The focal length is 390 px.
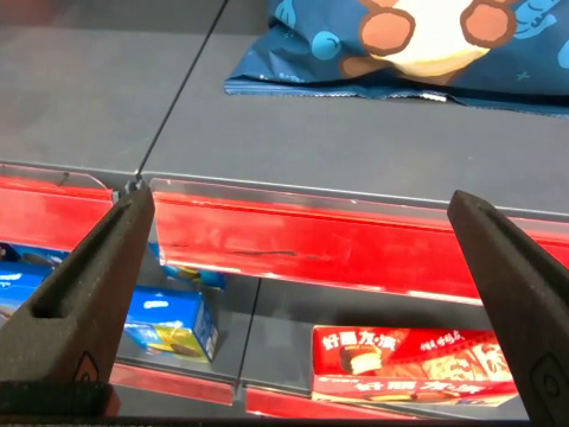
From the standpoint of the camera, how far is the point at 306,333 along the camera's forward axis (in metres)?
0.556

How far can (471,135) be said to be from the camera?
206 millimetres

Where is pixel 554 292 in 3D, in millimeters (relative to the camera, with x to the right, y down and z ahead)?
(58, 17, 84)

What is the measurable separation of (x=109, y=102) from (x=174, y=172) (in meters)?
0.079

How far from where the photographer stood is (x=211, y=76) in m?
0.246

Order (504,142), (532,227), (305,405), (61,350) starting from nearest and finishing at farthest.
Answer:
(61,350) → (532,227) → (504,142) → (305,405)

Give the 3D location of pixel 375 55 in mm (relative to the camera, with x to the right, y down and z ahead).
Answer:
(45, -79, 194)

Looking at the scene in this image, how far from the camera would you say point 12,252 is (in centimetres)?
56.9

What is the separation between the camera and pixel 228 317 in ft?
1.884

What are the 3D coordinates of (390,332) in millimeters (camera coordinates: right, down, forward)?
(124, 139, 455)

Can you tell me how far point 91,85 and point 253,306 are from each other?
0.410m

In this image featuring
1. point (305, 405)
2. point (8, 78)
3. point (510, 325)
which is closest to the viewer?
point (510, 325)

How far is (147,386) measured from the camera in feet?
1.799

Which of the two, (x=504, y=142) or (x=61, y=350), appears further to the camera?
(x=504, y=142)

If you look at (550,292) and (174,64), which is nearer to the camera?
(550,292)

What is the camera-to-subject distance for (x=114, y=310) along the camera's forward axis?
9.1cm

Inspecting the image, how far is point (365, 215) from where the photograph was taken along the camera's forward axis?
0.595ft

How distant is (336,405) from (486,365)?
0.190 meters

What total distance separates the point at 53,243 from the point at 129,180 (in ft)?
0.220

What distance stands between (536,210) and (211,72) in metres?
0.197

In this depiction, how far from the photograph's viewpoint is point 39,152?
210 millimetres

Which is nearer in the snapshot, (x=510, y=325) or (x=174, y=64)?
(x=510, y=325)

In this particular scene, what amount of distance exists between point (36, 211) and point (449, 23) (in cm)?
23.1
